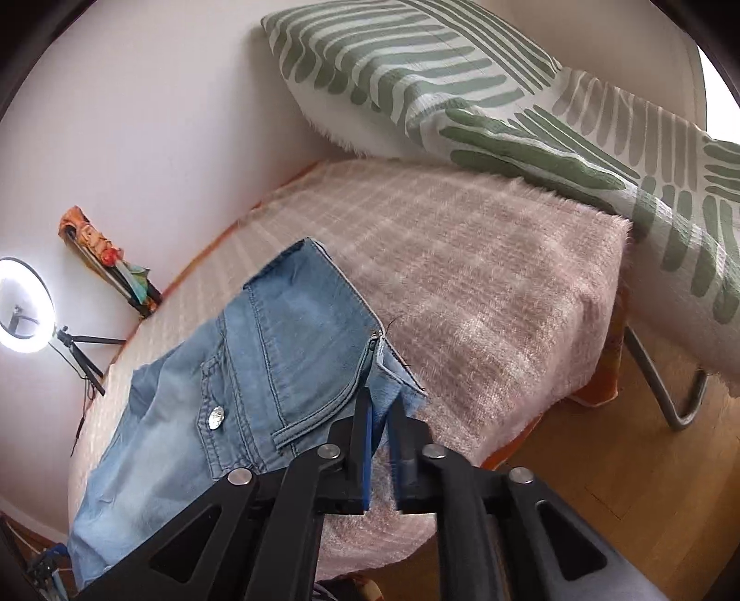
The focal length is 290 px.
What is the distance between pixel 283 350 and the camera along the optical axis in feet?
0.524

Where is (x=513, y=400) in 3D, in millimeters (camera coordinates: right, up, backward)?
(72, -40, -128)

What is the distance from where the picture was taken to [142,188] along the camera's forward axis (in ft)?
1.378

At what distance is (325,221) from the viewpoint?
1.089 ft

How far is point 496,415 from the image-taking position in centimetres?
12.7

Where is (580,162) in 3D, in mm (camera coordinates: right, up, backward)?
(191, 145, -179)

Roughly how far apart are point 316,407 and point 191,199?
24.22 inches

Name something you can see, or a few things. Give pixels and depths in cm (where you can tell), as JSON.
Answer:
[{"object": "ring light", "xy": [20, 305]}, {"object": "wooden floor", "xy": [625, 472]}, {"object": "green-striped pillow", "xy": [416, 79], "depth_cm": 29.3}, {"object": "metal button", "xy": [217, 417], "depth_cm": 15.6}]

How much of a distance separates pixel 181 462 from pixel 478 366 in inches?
8.42

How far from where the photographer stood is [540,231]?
175 mm

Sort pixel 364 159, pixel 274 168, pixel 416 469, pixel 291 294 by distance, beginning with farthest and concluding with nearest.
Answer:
pixel 274 168 > pixel 364 159 > pixel 291 294 > pixel 416 469

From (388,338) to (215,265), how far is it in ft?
1.340

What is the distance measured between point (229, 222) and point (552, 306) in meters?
0.660

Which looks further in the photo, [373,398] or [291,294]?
[291,294]

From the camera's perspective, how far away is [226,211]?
566 mm

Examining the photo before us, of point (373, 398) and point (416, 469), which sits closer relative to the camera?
point (416, 469)

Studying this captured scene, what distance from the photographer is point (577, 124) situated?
35.2 cm

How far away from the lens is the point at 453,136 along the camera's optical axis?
298mm
